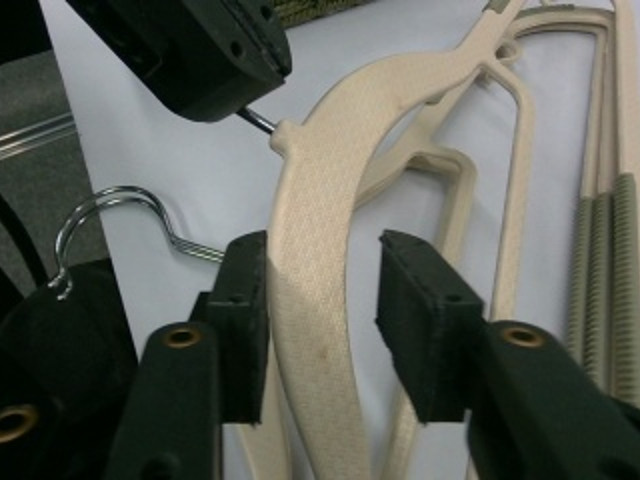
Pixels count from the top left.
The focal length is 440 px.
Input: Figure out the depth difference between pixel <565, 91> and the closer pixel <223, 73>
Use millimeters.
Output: approximately 138mm
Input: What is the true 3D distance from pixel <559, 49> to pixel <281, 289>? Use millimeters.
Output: approximately 232mm
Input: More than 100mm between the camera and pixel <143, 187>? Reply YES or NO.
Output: YES
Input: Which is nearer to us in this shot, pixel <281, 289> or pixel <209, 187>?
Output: pixel <281, 289>
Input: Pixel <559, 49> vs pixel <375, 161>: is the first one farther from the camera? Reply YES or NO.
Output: YES
